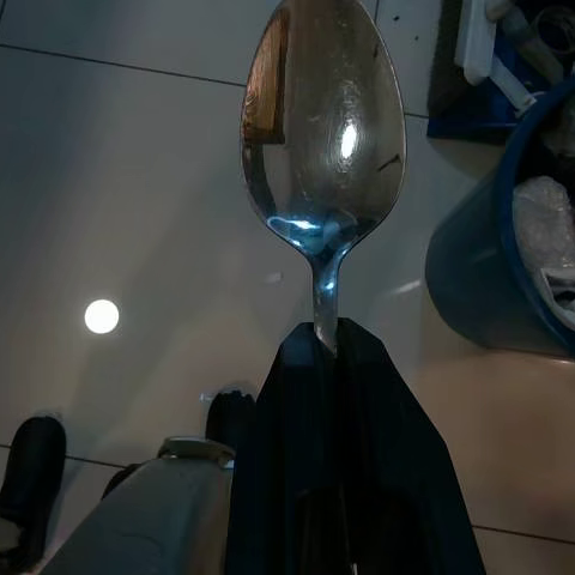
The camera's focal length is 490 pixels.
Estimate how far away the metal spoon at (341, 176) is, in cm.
11.9
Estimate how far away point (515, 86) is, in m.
0.69
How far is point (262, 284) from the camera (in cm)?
68.4
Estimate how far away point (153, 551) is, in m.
0.18
